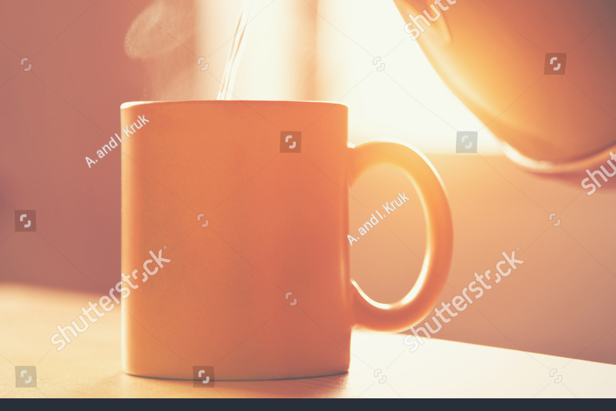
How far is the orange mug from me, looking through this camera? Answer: 33.8 centimetres
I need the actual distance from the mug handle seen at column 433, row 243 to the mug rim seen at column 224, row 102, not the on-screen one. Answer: 9.3 centimetres
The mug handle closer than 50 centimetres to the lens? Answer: Yes
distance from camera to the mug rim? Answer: 34.0 centimetres
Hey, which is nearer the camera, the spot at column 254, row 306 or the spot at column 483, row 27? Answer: The spot at column 254, row 306
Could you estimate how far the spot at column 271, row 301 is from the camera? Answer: 33.8 centimetres
